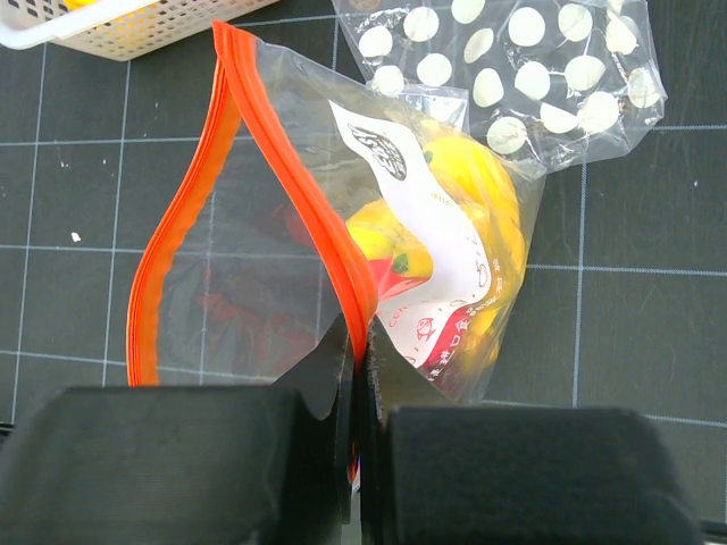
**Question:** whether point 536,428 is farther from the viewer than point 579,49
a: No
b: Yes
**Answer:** a

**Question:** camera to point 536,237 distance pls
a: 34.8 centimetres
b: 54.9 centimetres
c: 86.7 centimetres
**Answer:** a

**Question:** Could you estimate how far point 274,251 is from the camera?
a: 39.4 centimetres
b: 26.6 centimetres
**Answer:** a

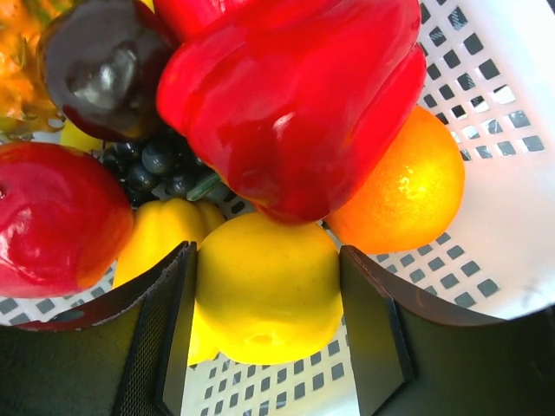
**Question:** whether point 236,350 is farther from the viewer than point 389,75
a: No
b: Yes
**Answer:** b

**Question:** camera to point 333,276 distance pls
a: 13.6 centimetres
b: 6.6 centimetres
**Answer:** a

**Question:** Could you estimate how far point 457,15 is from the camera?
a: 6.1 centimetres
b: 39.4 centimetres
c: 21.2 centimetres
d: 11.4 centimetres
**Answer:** d

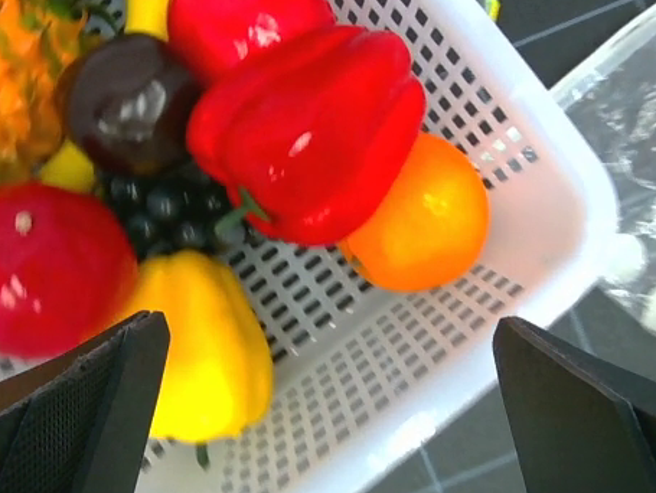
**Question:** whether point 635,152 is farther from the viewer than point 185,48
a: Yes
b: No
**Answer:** a

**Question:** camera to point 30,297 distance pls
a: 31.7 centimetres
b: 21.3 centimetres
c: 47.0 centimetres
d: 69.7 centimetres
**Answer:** b

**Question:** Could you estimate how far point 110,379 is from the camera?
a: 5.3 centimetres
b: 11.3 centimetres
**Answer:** b

